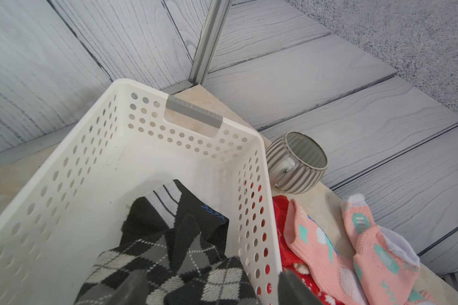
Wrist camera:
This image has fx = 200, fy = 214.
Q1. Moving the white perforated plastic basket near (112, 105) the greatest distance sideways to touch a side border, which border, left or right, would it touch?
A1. right

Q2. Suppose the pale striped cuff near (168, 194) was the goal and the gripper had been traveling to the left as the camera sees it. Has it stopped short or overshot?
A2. stopped short

